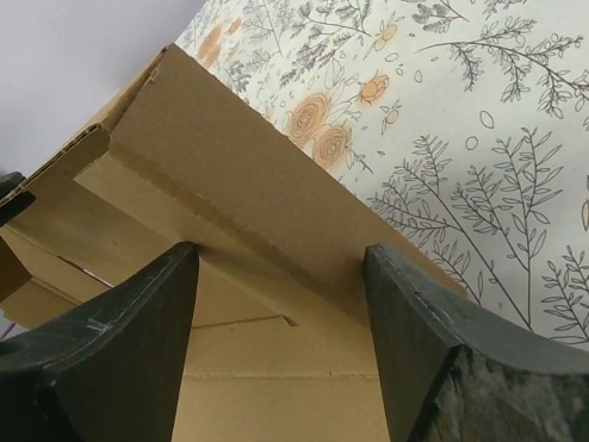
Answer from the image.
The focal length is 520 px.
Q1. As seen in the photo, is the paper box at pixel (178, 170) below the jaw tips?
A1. no

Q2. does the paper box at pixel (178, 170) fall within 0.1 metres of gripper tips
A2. yes

